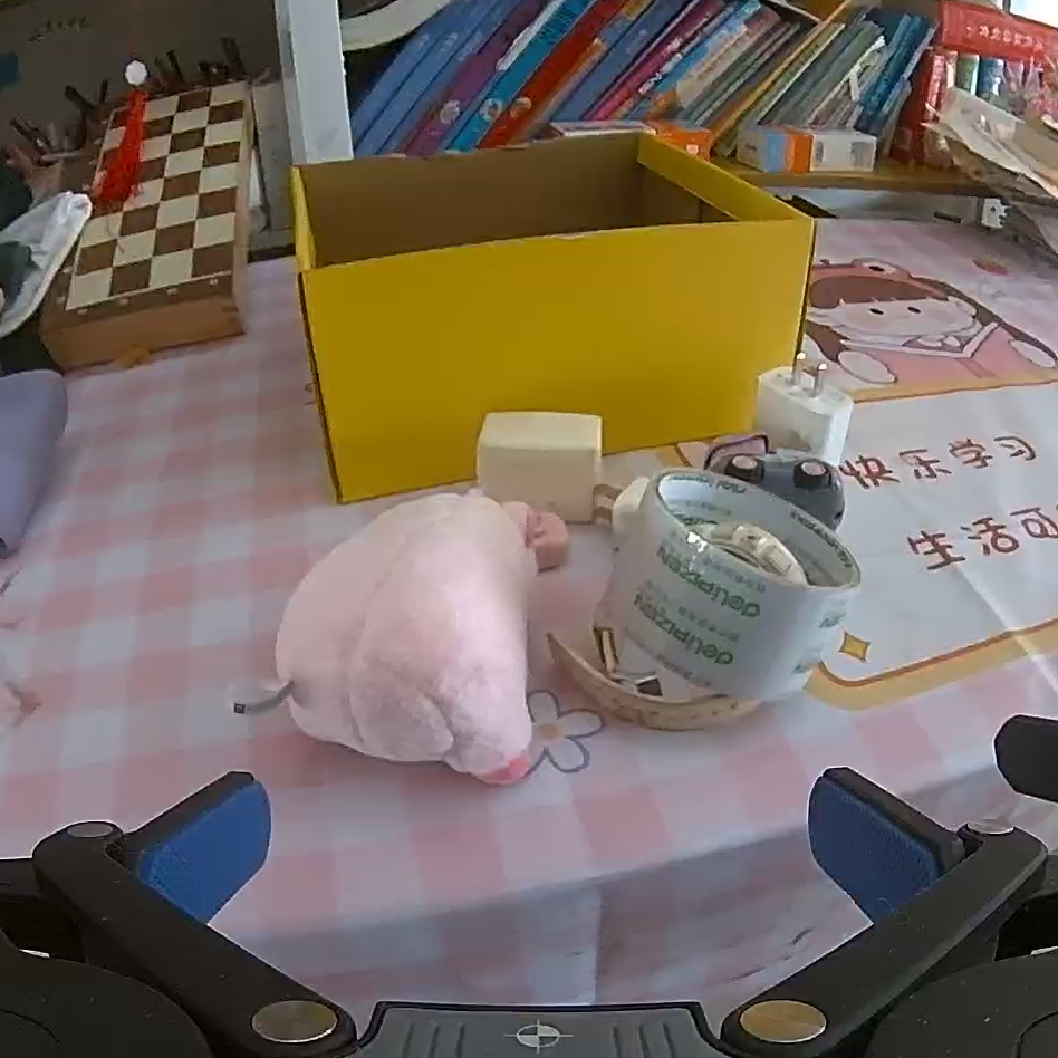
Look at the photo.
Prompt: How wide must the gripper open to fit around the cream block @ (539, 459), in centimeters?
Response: ~5.5 cm

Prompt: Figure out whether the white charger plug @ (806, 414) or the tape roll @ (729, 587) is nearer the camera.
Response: the tape roll

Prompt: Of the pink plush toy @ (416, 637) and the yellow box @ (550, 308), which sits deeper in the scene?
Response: the yellow box

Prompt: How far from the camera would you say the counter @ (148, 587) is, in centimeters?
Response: ~34.5 cm

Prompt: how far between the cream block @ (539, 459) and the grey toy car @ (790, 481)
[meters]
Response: ~0.106 m

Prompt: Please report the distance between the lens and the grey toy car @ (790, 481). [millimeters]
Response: ~334 mm

